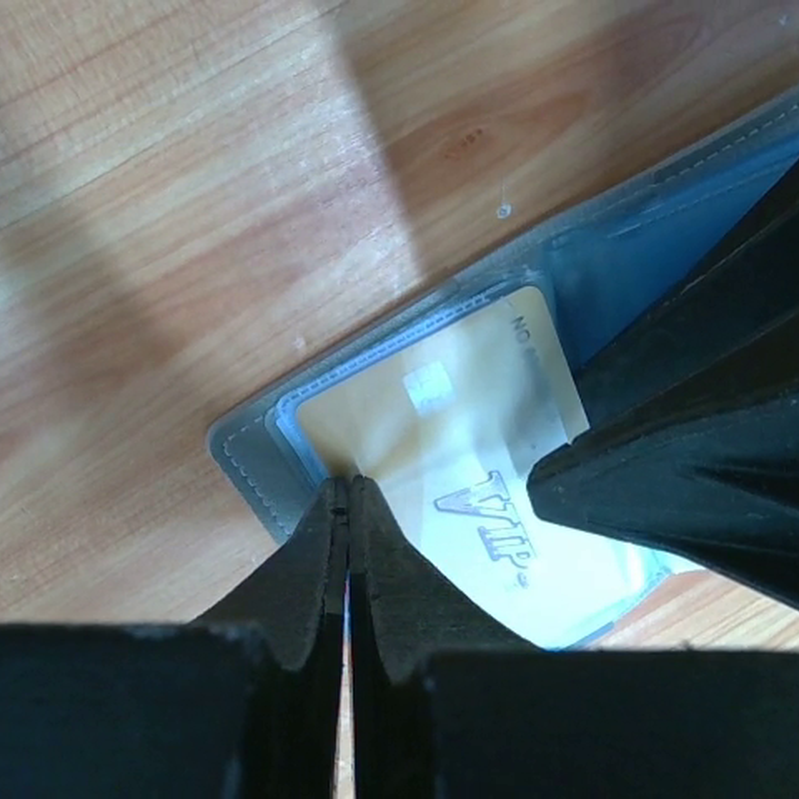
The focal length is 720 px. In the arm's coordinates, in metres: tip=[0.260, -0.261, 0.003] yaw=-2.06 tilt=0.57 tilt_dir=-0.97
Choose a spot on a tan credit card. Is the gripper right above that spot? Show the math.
Tan credit card: at (441, 423)
Spot straight below the gripper: (342, 481)
Error right in the picture: about 0.019 m
Error up in the picture: about 0.015 m
Picture right, in the arm's axes = (cos(yaw), sin(yaw)) = (cos(-2.06), sin(-2.06)) = (-0.470, -0.883)
Picture up, in the arm's axes = (-sin(yaw), cos(yaw)) = (0.883, -0.470)
Move = error right * picture right + error up * picture up = 0.019 * (-0.470, -0.883) + 0.015 * (0.883, -0.470) = (0.004, -0.024) m
New position = tip + move = (0.260, -0.261) + (0.004, -0.024) = (0.264, -0.285) m
Distance to move = sqrt(0.004^2 + (-0.024)^2) = 0.024 m
Lined up (within 0.02 m)? 0.024 >= 0.02, so no
